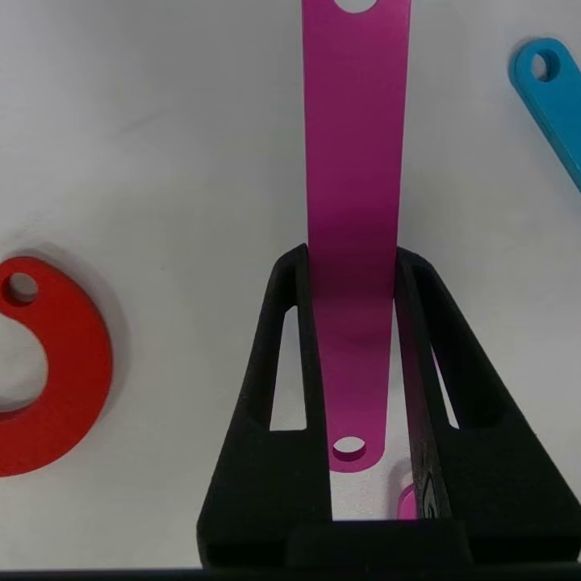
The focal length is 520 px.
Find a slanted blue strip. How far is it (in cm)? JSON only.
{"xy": [559, 98], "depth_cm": 16.7}
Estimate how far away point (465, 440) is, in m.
0.079
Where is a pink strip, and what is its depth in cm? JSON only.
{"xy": [355, 43], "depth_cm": 10.0}
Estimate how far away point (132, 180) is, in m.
0.159
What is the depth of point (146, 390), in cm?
16.6
